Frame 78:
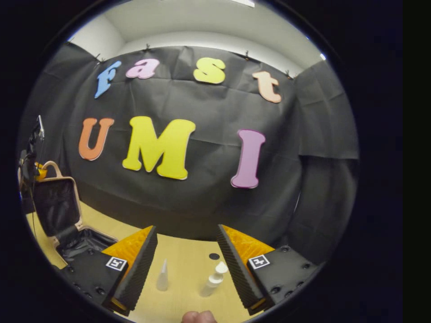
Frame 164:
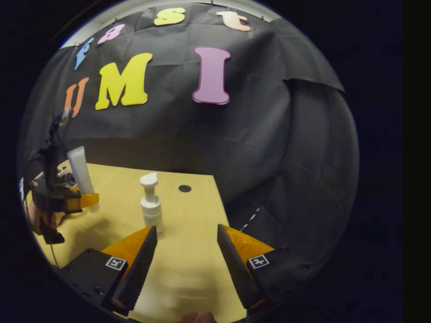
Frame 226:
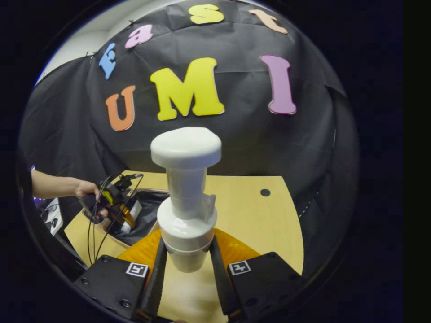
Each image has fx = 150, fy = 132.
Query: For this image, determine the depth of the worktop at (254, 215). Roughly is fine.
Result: 558 mm
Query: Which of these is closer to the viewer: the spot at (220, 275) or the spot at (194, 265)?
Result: the spot at (220, 275)
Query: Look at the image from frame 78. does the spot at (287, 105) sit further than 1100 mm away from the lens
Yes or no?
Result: no
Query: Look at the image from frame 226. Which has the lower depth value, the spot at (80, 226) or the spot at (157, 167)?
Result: the spot at (80, 226)
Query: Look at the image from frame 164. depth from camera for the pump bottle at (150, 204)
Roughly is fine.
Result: 268 mm
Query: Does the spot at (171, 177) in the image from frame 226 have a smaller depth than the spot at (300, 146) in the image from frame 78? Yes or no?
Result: yes
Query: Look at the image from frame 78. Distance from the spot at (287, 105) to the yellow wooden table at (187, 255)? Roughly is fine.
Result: 1130 mm
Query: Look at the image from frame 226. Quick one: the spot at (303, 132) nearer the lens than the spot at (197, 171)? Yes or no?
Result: no
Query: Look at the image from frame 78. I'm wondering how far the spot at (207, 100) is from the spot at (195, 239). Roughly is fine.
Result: 888 mm
